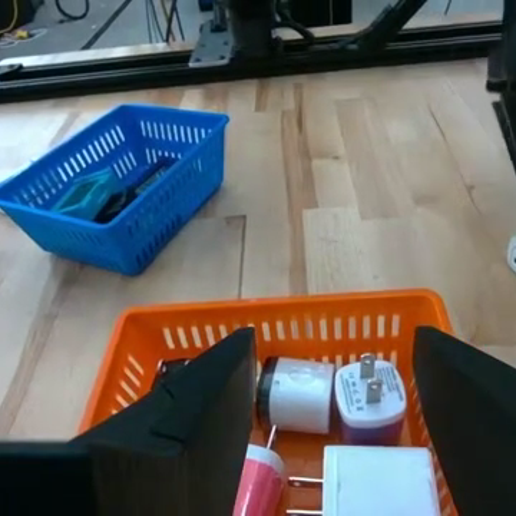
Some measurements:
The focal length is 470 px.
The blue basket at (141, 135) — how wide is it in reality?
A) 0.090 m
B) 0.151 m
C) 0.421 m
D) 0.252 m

B

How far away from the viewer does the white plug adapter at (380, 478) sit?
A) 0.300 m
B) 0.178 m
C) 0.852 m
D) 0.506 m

B

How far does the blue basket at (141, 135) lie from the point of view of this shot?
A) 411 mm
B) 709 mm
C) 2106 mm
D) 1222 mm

A

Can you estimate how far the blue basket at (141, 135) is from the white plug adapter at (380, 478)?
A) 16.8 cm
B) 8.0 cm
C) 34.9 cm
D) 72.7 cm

C

